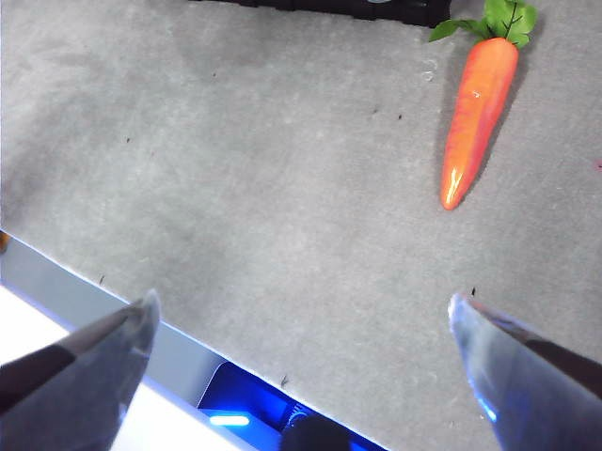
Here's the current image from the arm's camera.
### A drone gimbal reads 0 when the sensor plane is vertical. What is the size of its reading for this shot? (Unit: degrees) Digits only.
64

